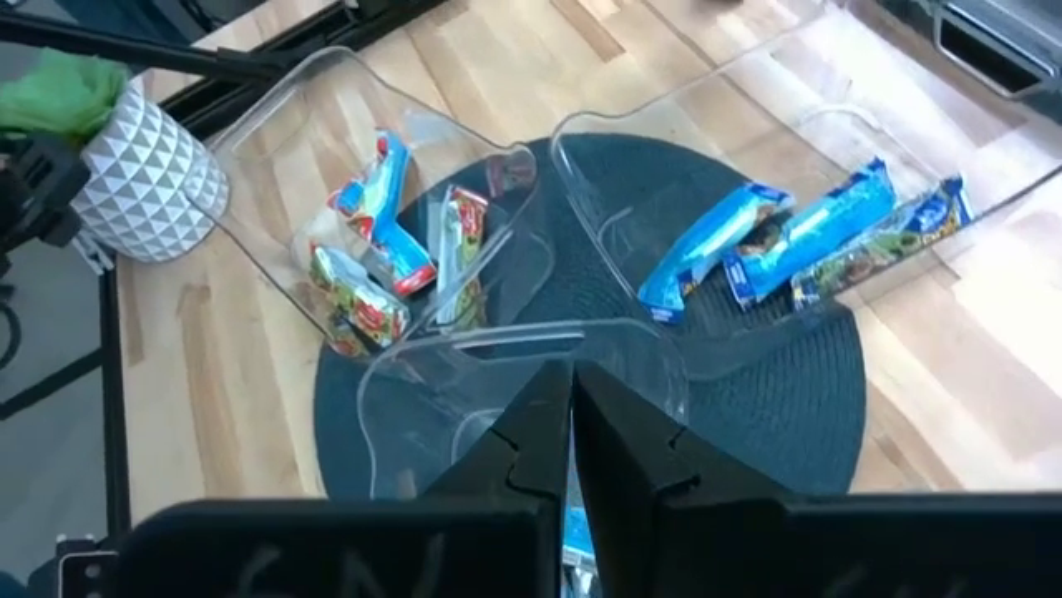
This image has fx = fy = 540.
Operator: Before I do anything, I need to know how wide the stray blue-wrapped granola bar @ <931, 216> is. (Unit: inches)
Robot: Around 1.0in
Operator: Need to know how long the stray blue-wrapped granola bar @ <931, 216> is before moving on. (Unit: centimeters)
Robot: Around 12.9cm
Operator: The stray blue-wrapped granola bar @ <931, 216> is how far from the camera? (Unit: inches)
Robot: Around 13.0in
